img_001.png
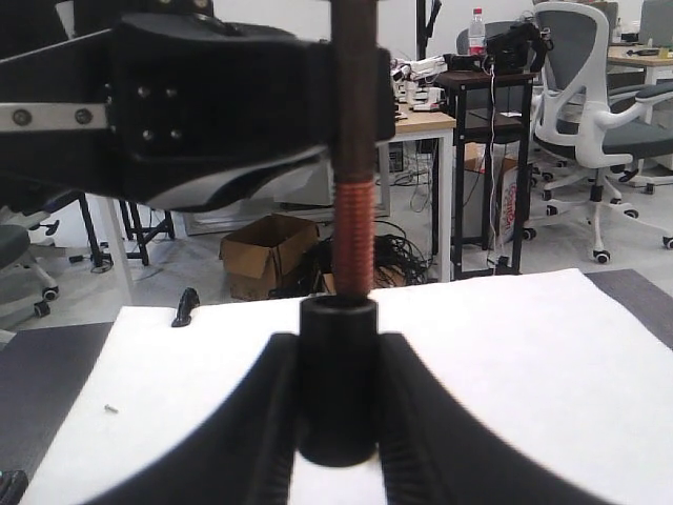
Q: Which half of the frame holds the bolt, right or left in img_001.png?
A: left
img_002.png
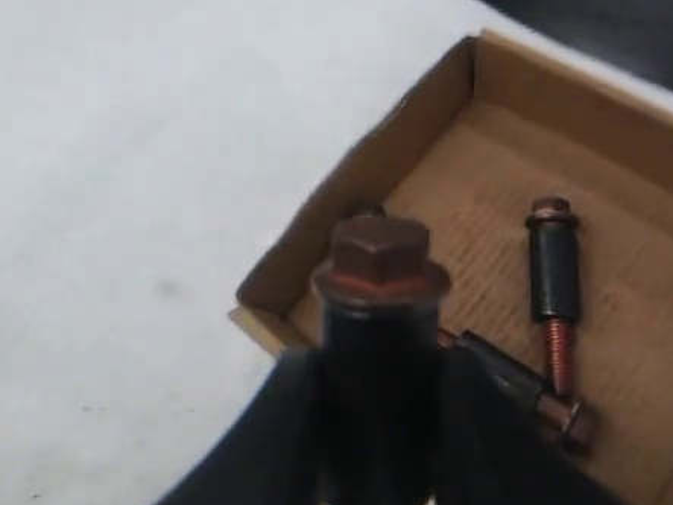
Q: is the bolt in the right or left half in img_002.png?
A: right
